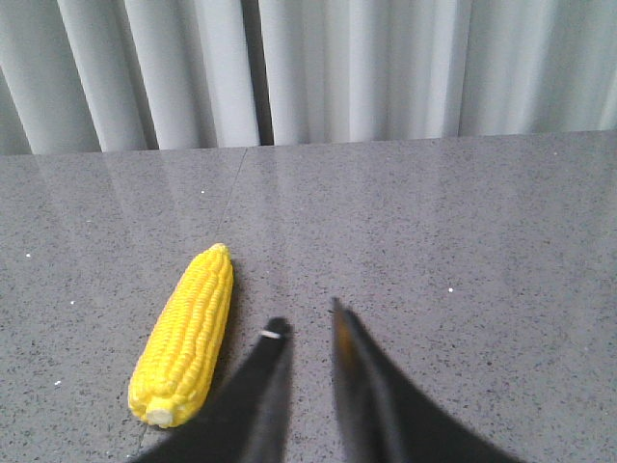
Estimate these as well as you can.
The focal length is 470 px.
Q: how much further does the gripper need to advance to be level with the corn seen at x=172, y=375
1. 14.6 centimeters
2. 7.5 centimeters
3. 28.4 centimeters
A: 1
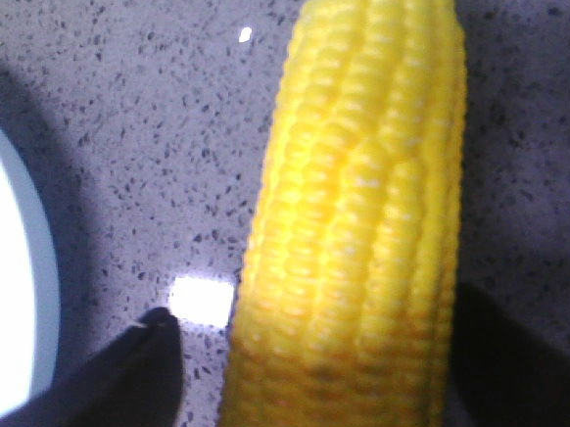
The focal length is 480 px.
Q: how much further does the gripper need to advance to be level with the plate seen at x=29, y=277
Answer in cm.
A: 2.5 centimeters
